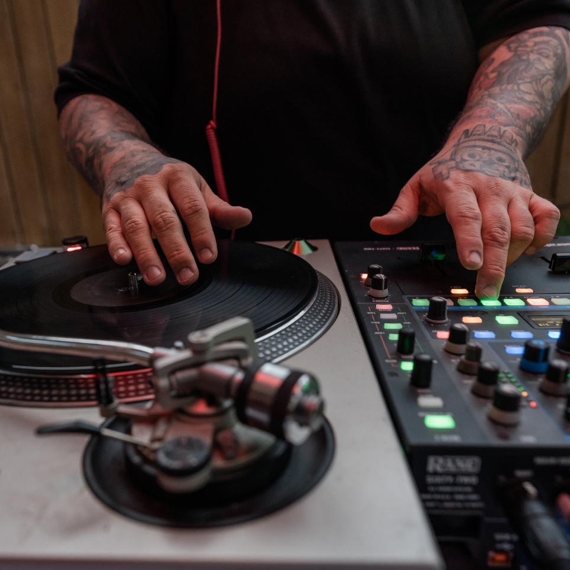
Operator: Set the gripper width for the black knob at (183, 456): how wide is it?
A) 1.4 centimeters
B) 2.6 centimeters
Robot: B
Operator: Estimate depth: the black knob at (183, 456).
A) 18.8 centimeters
B) 31.3 centimeters
Robot: B
